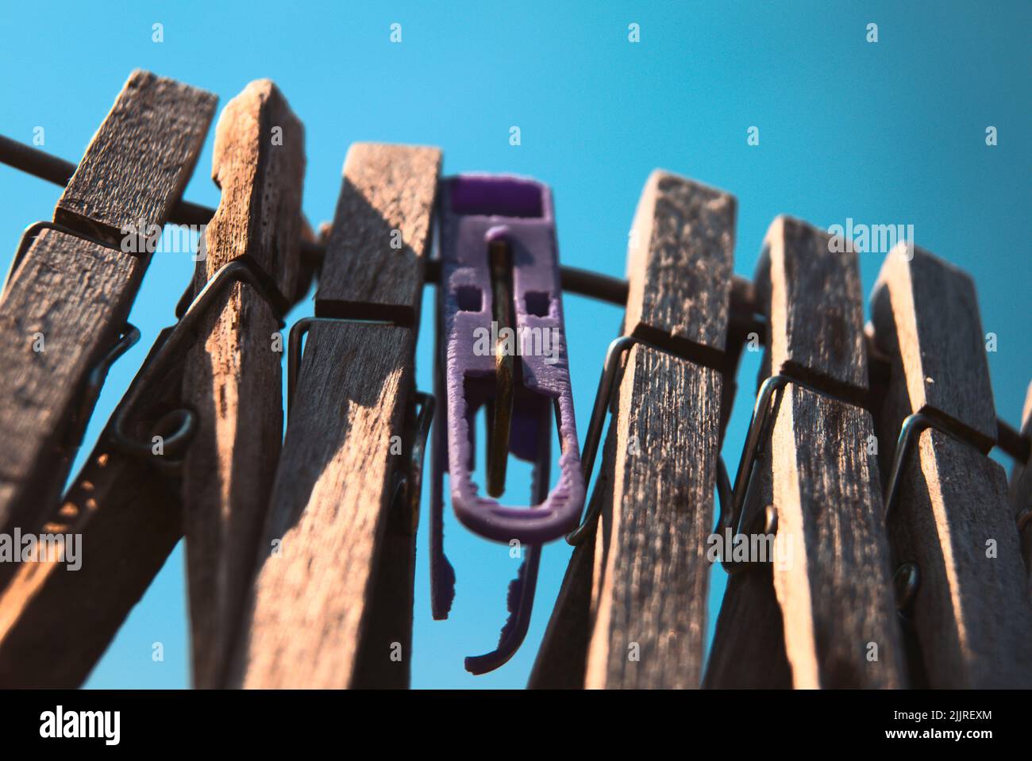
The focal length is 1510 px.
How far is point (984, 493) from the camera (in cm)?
16.7
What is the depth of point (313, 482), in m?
0.146
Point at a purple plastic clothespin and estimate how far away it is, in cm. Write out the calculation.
Position in the image: (505, 381)
Opposite edges: (496, 178), (505, 661)
Span in pixels = √((505 - 496)² + (661 - 178)²) = 483 px
Physical span ≈ 5.4 cm
Depth = focal length × physical span / span in pixels = 1510 × 5.4 / 483 = 16.9 cm
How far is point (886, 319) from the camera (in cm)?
19.1
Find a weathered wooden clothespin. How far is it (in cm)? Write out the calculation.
Position in the image: (240, 364)
Opposite edges: (207, 686), (265, 79)
Span in pixels = √((265 - 207)² + (686 - 79)²) = 610 px
Physical span ≈ 6.1 cm
Depth = focal length × physical span / span in pixels = 1510 × 6.1 / 610 = 15.1 cm
